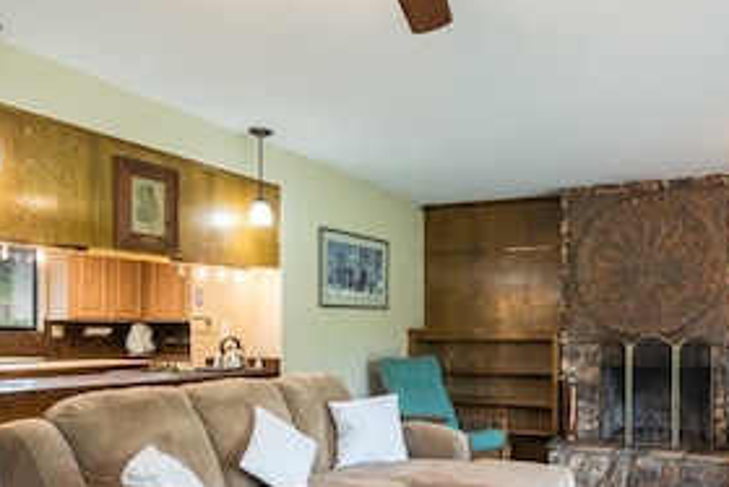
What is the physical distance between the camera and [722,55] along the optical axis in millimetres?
3011

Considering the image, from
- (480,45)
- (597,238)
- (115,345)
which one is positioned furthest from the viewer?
(115,345)

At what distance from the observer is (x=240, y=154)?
4.59m

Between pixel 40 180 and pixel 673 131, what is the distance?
11.4ft

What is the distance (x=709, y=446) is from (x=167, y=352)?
4823 mm

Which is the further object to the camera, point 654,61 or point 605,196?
point 605,196

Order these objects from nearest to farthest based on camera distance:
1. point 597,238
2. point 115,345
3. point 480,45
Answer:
point 480,45
point 597,238
point 115,345

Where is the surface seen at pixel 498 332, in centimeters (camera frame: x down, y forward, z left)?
(82, 607, -124)

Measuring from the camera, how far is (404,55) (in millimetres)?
3202

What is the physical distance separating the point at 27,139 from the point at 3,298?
310 centimetres

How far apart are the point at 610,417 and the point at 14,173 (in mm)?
4448

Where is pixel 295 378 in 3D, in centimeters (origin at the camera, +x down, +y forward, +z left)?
(76, 377, 35)

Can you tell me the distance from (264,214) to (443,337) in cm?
236

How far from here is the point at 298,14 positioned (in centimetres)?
285

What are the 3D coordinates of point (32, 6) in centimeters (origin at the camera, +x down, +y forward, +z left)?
(-86, 296, 122)

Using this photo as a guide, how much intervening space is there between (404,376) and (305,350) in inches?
36.7

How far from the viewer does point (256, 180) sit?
4.71m

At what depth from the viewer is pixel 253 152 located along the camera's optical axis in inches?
185

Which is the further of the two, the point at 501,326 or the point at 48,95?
the point at 501,326

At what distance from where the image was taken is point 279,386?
363 centimetres

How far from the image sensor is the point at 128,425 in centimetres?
276

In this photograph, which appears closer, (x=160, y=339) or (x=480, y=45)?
(x=480, y=45)

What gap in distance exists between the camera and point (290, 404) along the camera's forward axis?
3.58 metres
